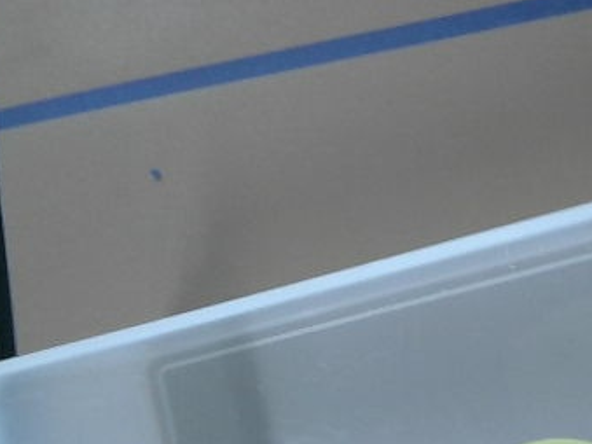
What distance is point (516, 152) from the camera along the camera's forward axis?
0.328 m

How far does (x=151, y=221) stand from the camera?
0.377 meters

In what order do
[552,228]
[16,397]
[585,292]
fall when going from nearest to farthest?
[552,228] → [16,397] → [585,292]

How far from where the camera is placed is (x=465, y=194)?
334mm

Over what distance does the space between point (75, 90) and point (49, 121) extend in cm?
1.9

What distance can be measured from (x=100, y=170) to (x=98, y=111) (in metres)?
0.028

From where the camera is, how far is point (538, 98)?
0.326 m

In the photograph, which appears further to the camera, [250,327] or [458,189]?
[250,327]

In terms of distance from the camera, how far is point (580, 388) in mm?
315

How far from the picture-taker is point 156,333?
260 mm

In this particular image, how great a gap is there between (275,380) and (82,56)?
0.570ft

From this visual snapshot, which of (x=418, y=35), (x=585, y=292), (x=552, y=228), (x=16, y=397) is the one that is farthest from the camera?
(x=418, y=35)

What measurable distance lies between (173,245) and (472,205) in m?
0.135

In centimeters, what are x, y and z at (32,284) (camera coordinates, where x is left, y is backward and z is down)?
(12.0, -39.3, 2.8)

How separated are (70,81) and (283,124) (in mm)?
106

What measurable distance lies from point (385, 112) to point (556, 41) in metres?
0.077

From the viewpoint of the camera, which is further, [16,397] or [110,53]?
[110,53]

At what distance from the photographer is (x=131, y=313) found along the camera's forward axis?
1.241ft

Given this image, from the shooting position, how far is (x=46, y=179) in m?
0.394

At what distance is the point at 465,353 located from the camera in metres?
0.330

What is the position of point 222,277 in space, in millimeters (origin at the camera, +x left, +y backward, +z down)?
(32, -366, 24)

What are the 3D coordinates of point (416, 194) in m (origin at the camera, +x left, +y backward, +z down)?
(-0.051, -0.340, -0.011)

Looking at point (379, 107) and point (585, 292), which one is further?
point (379, 107)
